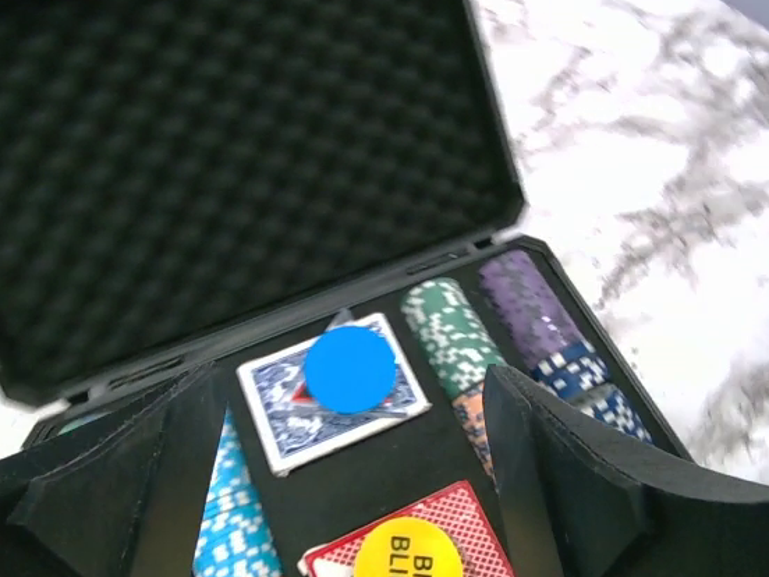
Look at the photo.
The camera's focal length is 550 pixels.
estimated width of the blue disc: 0.050m.
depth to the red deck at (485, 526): 0.271m.
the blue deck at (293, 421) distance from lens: 0.296m.
